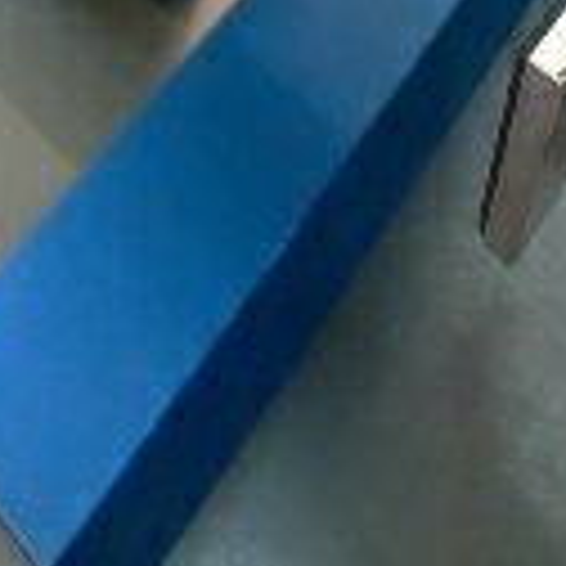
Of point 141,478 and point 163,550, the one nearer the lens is point 141,478.
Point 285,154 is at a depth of 0.127 m.
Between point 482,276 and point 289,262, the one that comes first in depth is point 289,262.
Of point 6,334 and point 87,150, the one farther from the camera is point 87,150.
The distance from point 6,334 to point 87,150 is 0.066 m.
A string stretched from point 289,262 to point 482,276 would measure 0.054 m.
